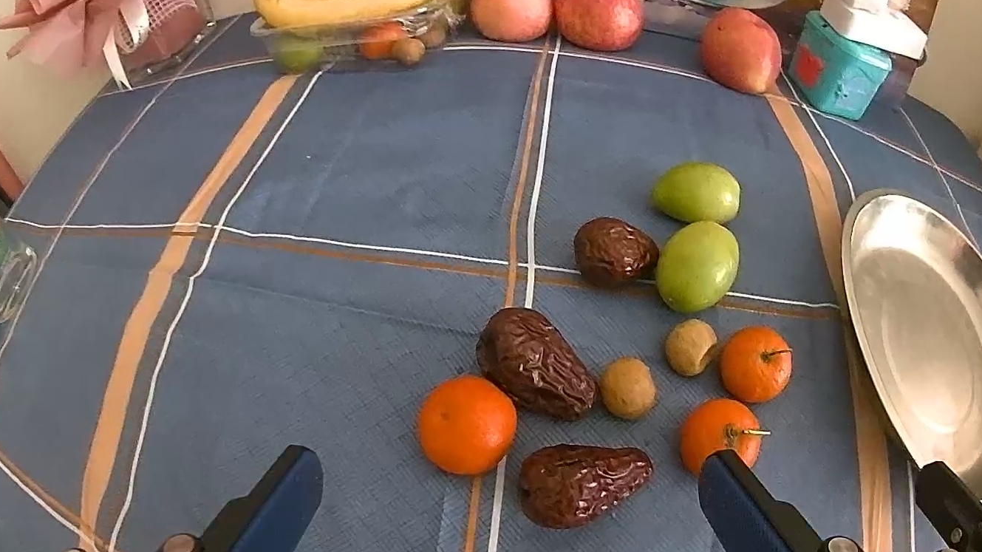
### With an aperture of 20 mm, is the gripper wide enough for the orange at (468, 417)? (Y/N)
N

### The teal box at (837, 71) is fixed in place. Closer to the camera or farther from it: which way does the orange at (468, 417) have to go to reach it?
farther

### Does the teal box at (837, 71) have to shift right or left so it's in the horizontal middle of the photo?
left

### If the robot picked up the wrinkled dark brown fruit at (521, 351), which way would it have to carry it in the image to reach the teal box at (837, 71), down or up?
up

